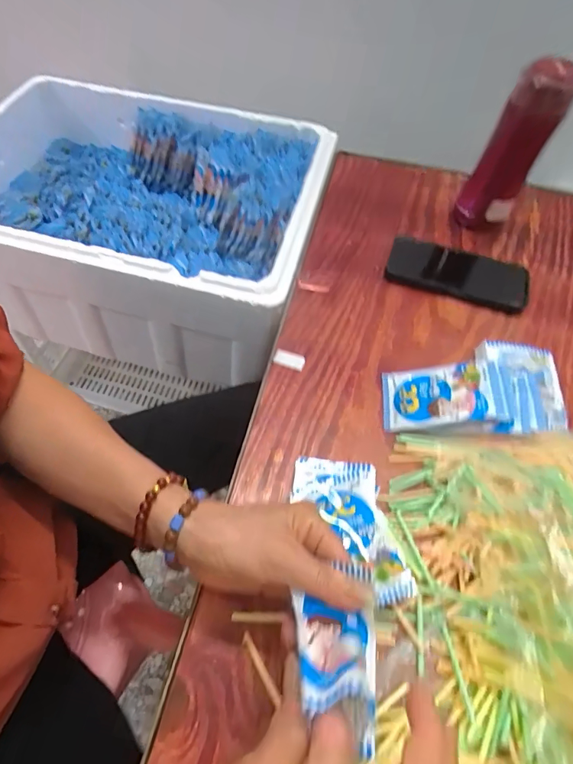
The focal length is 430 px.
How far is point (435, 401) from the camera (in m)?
0.42
